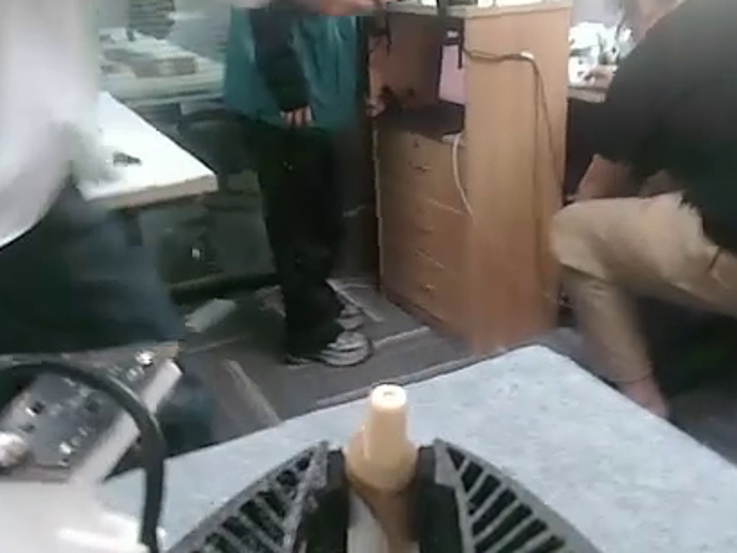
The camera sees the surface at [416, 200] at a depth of 204.4 centimeters.
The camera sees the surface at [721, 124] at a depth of 119.4 centimeters.
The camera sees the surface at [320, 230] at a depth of 191.3 centimeters.
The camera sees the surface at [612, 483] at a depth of 55.8 centimeters.
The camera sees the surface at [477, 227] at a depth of 186.3 centimeters.
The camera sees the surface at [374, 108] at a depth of 199.0 centimeters.
